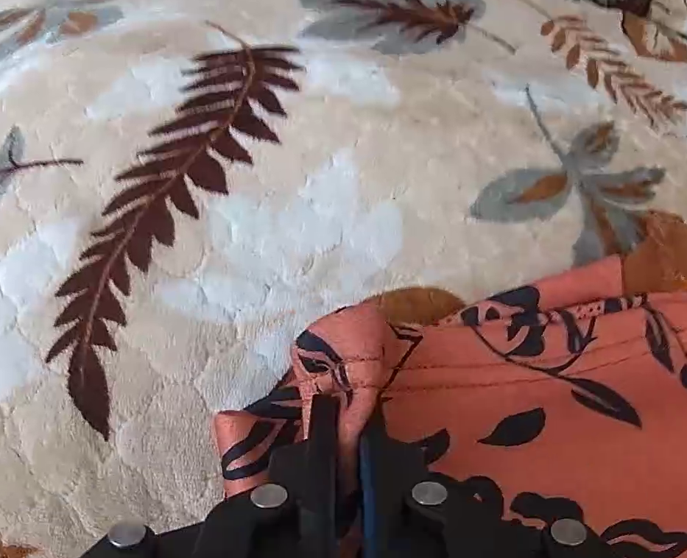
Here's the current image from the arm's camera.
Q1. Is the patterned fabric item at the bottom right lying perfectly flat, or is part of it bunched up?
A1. Part of it is bunched up near its left end.

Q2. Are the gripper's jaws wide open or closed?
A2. The jaws are nearly closed, with fabric between them.

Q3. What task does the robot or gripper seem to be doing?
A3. Handling a garment, perhaps folding it

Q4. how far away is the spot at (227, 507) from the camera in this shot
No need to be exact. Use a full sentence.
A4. From the lens, the spot at (227, 507) is about 7 cm away.

